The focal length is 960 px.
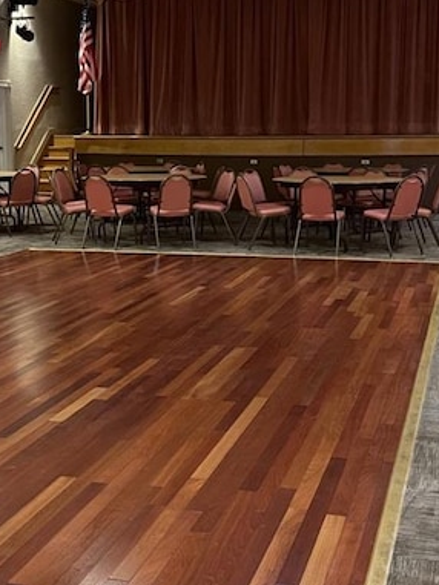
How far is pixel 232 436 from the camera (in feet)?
14.1

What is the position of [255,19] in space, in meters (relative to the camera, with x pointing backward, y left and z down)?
(-15.66, -0.59, -4.48)

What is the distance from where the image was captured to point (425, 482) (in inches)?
148

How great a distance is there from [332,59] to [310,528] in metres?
13.1

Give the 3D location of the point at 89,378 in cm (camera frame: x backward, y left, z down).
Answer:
(-525, 71, 47)

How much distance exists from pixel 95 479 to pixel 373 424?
1.38 m

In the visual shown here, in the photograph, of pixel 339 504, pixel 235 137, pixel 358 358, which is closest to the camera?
pixel 339 504

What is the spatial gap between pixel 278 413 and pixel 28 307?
3.14m

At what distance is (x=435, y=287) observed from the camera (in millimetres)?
8026

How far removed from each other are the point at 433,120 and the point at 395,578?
43.1 feet

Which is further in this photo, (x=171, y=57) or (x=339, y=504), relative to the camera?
(x=171, y=57)

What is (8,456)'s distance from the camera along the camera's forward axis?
13.2ft

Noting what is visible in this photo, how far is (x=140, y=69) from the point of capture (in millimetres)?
16158

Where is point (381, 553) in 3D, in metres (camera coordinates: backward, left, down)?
(-3.17, -0.52, 0.85)

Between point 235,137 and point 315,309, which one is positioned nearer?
point 315,309

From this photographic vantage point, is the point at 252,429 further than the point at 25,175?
No

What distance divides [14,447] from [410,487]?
167cm

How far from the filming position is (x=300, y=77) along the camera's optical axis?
1573cm

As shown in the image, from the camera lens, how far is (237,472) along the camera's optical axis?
388 centimetres

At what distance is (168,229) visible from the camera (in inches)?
490

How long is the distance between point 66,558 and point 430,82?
13412 mm

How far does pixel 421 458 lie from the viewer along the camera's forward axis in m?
4.03

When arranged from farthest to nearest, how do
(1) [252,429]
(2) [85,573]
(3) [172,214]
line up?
(3) [172,214] → (1) [252,429] → (2) [85,573]
